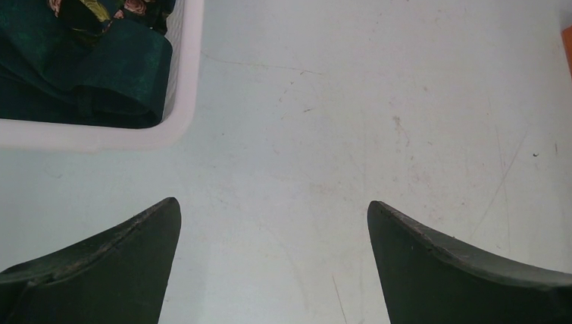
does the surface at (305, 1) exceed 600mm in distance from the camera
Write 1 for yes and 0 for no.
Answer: 0
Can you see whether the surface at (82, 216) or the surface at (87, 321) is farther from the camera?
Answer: surface at (82, 216)
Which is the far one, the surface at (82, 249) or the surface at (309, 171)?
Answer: surface at (309, 171)
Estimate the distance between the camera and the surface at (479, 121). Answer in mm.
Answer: 469
